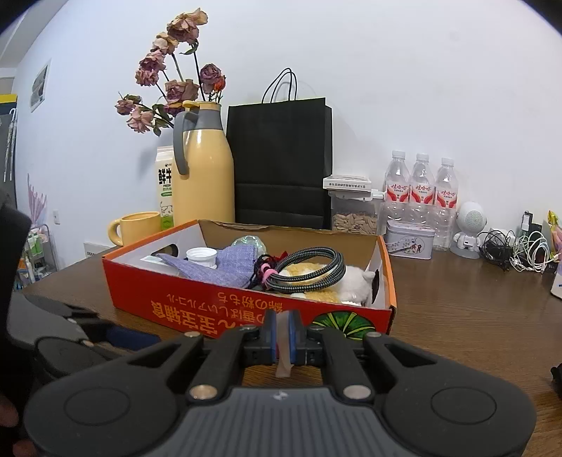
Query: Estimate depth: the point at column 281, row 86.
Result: About 60.3 cm
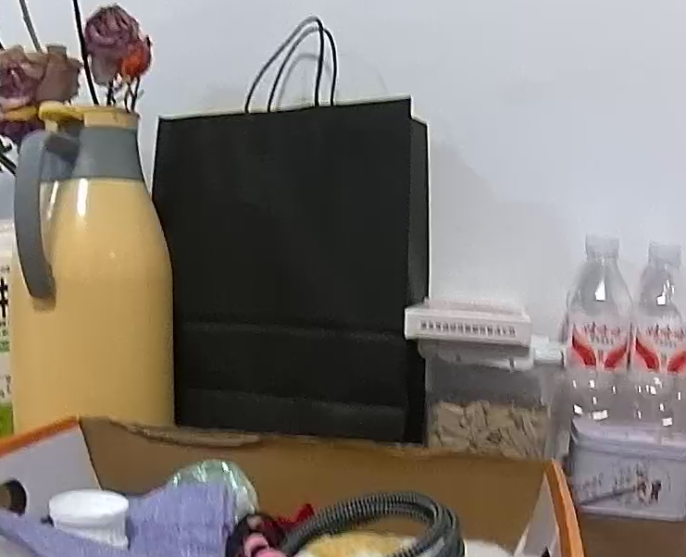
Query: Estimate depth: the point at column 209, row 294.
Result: About 62.8 cm
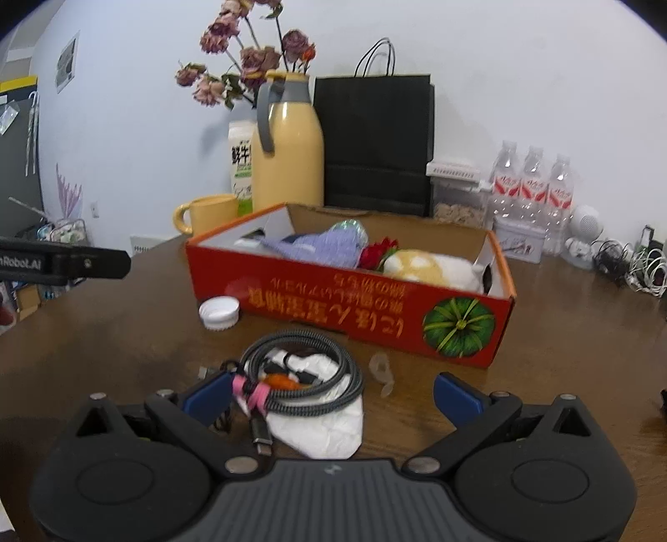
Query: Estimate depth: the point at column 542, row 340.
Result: About 28.0 cm
